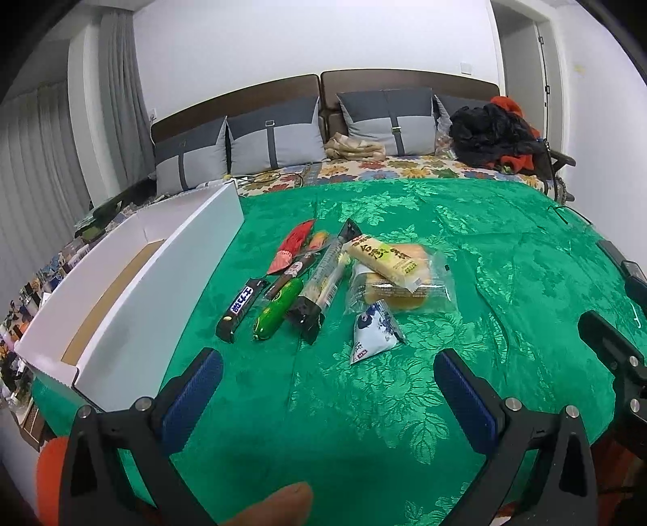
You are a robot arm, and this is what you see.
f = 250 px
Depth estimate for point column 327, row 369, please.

0.231 m

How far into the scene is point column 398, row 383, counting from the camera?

0.207 m

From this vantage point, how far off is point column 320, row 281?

0.302 m

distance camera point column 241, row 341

0.270 m

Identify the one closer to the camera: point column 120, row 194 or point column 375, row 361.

Point column 375, row 361

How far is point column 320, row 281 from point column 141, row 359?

0.230 m

